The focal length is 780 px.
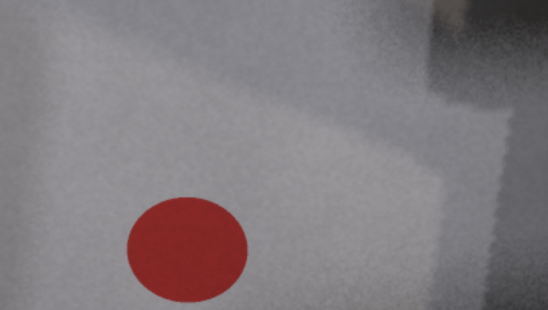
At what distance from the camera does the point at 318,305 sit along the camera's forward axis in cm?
9.6

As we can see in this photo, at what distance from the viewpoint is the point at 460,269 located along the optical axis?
0.095 meters

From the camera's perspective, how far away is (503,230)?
93 mm

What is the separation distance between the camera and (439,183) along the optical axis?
90mm

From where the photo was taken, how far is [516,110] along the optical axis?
0.087m

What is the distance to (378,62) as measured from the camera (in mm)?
84

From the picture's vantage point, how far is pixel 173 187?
0.090 metres

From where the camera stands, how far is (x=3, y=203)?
0.090 meters

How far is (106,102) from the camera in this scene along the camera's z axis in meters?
0.086
